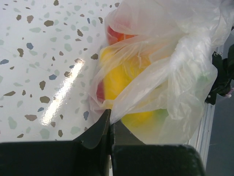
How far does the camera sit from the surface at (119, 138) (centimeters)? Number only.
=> 8
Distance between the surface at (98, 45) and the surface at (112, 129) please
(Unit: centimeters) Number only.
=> 30
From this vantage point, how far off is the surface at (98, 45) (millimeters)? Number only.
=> 359
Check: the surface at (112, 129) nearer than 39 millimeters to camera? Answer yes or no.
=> no
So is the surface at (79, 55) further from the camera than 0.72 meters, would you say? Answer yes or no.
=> no
